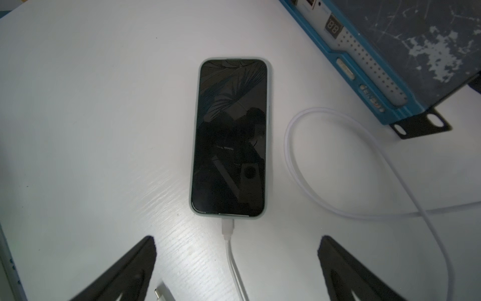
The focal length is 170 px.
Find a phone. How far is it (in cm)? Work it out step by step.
Location: (228, 135)
Edges: (227, 215), (230, 59)
Size in the image = √((230 - 227)² + (215 - 59)²) = 156 px
Real size ≈ 14.8 cm
Depth = focal length × real size / size in the image = 170 × 14.8 / 156 = 16.1 cm
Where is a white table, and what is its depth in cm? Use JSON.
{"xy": [78, 130], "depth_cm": 18.7}
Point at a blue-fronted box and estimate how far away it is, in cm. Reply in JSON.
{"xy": [364, 65], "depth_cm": 15.0}
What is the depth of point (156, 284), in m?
0.159
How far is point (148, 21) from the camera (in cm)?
20.3
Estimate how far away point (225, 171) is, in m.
0.163
